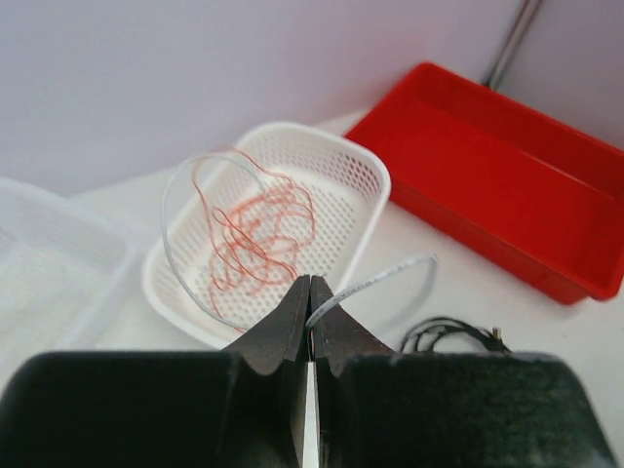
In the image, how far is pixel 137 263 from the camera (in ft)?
1.616

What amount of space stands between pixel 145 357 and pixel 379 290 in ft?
1.795

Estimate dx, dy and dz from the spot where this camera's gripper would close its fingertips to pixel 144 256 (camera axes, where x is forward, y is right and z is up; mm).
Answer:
(351, -201, 0)

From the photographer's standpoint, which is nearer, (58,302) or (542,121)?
(58,302)

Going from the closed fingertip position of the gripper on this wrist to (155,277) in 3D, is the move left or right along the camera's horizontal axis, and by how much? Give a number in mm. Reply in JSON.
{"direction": "left", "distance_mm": 182}

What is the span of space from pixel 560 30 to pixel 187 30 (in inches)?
25.75

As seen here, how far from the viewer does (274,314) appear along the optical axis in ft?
0.337

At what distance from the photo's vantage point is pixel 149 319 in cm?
54.0

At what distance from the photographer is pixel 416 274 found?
57.7 centimetres

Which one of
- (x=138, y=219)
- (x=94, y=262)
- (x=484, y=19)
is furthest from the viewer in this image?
(x=484, y=19)

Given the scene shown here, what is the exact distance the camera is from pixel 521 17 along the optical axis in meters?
0.719

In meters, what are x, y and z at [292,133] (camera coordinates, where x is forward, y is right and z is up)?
(0.619, -0.015, 0.178)

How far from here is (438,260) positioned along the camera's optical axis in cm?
58.8

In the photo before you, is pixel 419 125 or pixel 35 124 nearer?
pixel 35 124

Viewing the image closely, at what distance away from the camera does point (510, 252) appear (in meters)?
0.534

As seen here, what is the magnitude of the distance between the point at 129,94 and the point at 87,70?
5.9cm

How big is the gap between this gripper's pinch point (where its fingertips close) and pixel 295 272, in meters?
0.420

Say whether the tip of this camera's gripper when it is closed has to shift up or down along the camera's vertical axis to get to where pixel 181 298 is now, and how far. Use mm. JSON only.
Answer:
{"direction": "down", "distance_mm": 60}

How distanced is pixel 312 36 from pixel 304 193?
244 mm

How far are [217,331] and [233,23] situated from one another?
1.382ft

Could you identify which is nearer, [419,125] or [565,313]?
[565,313]

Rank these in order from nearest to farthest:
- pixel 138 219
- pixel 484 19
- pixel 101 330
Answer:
pixel 101 330
pixel 138 219
pixel 484 19

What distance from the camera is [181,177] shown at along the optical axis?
0.669m

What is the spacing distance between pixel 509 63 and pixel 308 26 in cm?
49.0

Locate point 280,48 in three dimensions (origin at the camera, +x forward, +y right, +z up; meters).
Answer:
(0.579, -0.031, 0.297)

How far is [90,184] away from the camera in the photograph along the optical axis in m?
0.639

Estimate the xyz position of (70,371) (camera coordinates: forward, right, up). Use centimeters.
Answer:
(3.3, -2.0, -1.1)
